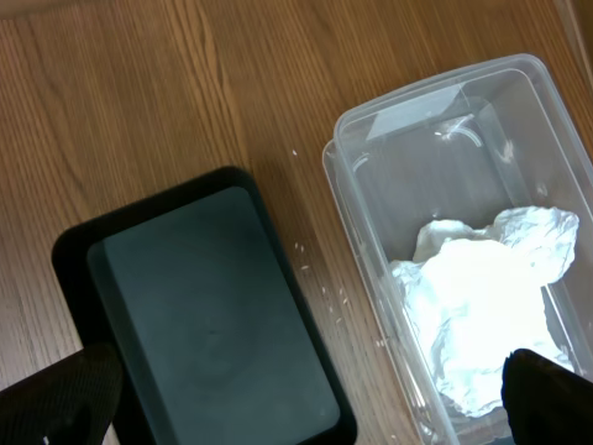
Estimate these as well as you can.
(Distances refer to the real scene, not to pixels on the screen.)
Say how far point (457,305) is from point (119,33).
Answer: 42.9 cm
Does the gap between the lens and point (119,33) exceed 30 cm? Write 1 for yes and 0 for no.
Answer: 1
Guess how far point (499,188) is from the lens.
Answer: 40.9 cm
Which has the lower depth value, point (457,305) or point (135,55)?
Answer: point (457,305)
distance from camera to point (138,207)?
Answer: 39.3 cm
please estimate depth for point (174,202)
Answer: 39.8 cm
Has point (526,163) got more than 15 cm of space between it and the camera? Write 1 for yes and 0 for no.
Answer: 1
